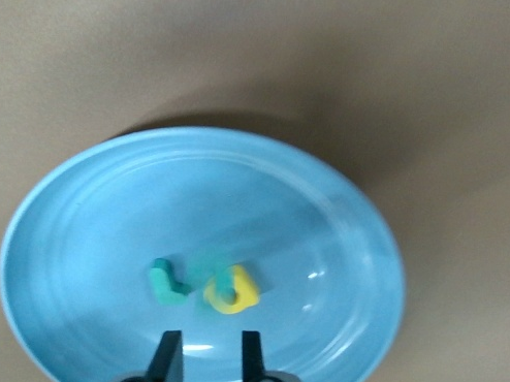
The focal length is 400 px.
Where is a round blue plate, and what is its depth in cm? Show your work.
Pixel: (205, 198)
Opposite edges: (19, 209), (389, 346)
Size in pixels = sqrt((389 - 19)**2 + (346 - 209)**2) = 395 px
True size ~ 18.8 cm
Depth = focal length * true size / size in pixels = 400 * 18.8 / 395 = 19.0 cm
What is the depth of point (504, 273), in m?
0.217
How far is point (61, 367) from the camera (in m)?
0.223
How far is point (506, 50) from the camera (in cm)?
16.3
